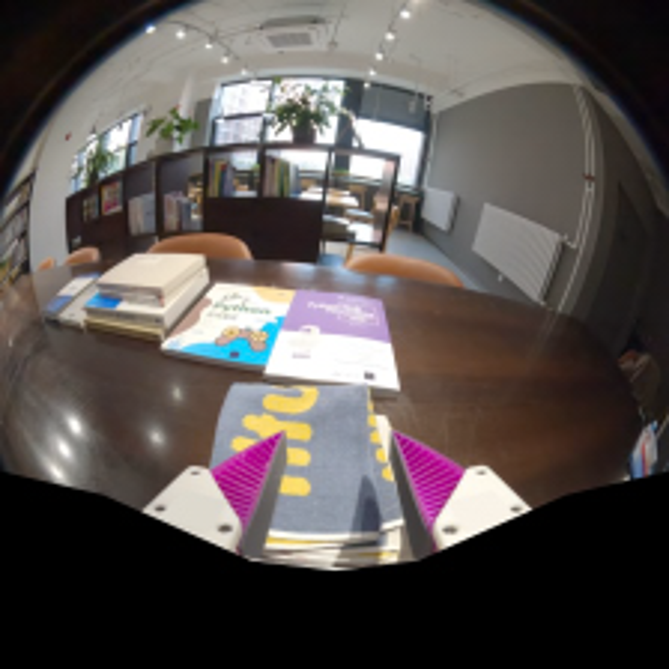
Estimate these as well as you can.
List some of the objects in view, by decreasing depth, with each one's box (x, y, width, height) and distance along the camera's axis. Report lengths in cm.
white radiator: [421, 188, 36, 42]; 404.2 cm
white radiator: [472, 203, 89, 102]; 207.8 cm
dark wooden bookshelf: [66, 143, 334, 120]; 137.7 cm
brown chair: [346, 254, 117, 33]; 76.5 cm
brown chair: [149, 233, 105, 27]; 75.3 cm
purple white book: [266, 290, 134, 107]; 42.1 cm
blue white book: [161, 284, 132, 86]; 41.8 cm
stacked thick book: [84, 254, 125, 86]; 36.6 cm
blue white book: [84, 269, 125, 63]; 35.5 cm
stacked thick book: [209, 385, 194, 182]; 19.3 cm

